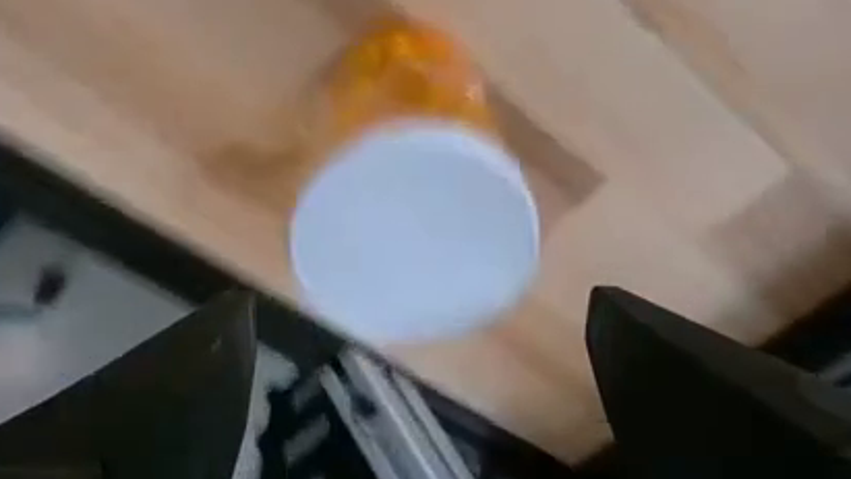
**Question:** I want to point straight at the white cap located at (417, 216). In my camera view, up or down? Reply in plain English.
**Answer:** In the gripper's camera frame, the direction toward the white cap located at (417, 216) is up.

**Question:** Checking: how far is the white cap located at (417, 216) from my camera right now? I need it in inches. No need to be exact. Reply in plain English.
**Answer:** In this image, the depth of the white cap located at (417, 216) is roughly 5 in.

